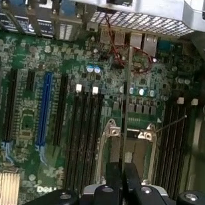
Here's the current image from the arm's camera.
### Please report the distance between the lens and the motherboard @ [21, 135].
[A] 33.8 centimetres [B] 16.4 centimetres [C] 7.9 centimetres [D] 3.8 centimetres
A

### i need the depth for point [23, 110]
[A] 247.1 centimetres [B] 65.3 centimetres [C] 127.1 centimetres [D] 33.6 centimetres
D

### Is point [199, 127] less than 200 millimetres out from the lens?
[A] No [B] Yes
A

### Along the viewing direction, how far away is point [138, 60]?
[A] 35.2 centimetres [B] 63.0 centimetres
A

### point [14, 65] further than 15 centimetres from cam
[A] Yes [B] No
A

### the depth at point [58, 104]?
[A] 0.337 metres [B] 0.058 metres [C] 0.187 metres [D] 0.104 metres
A

